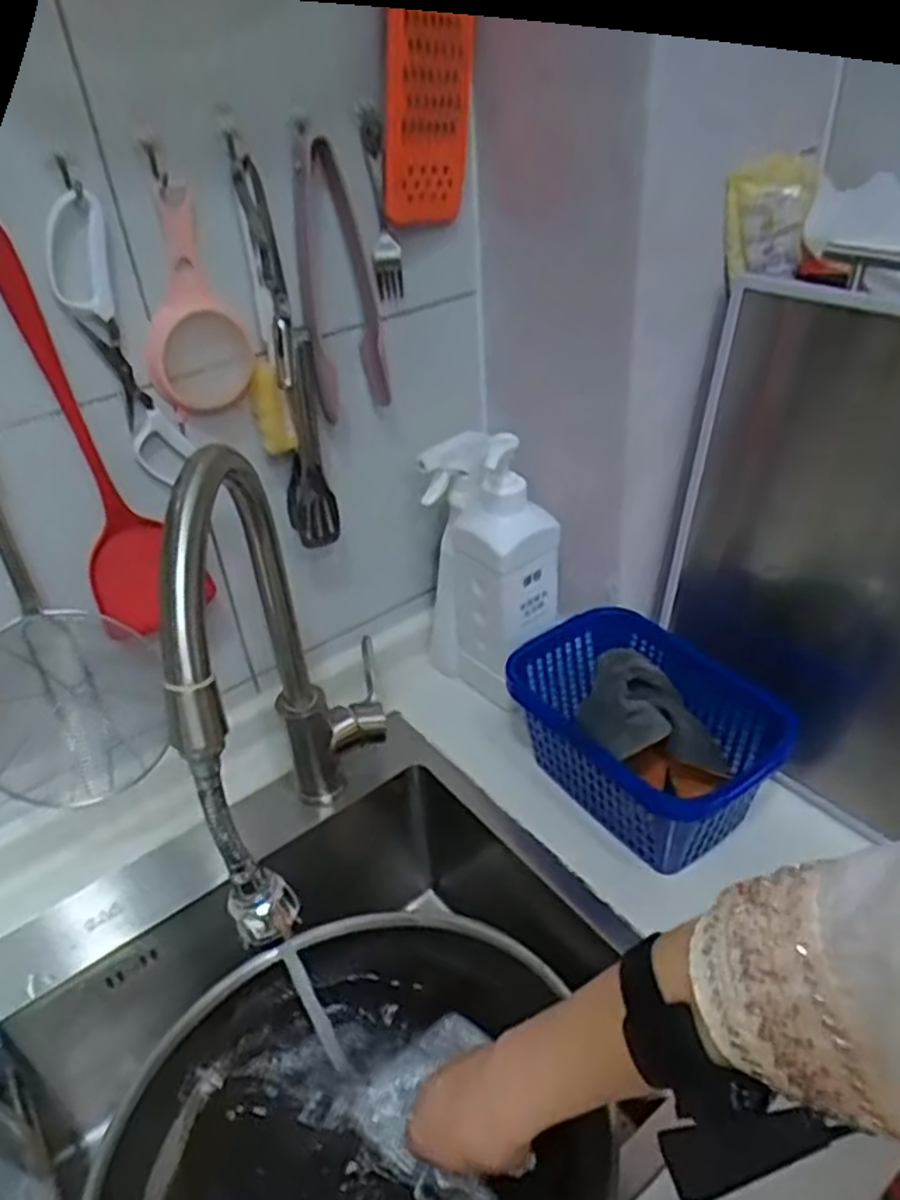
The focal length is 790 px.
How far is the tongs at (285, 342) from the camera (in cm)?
62.9
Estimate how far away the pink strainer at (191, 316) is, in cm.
57.1
